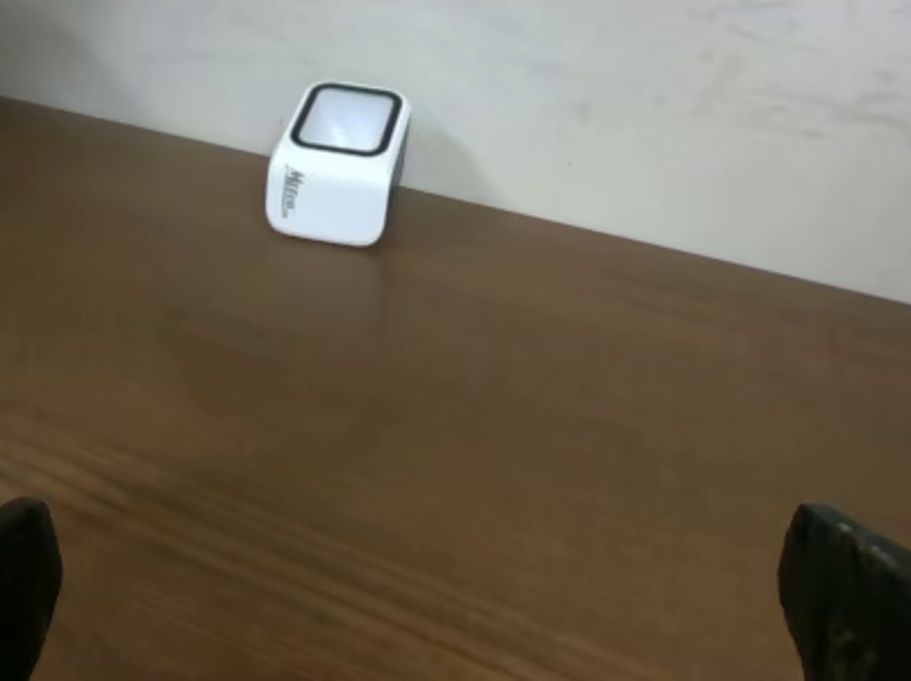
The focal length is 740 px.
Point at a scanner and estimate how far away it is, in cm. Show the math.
Pixel: (337, 164)
Opposite edges: (273, 150), (398, 174)
Span in pixels = √((398 - 273)² + (174 - 150)²) = 127 px
Actual span ≈ 9.4 cm
Distance from the camera = focal length × actual span / span in pixels = 740 × 9.4 / 127 = 54.8 cm
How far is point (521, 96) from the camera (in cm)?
60.5
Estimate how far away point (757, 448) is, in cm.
39.6
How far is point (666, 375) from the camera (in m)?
0.449
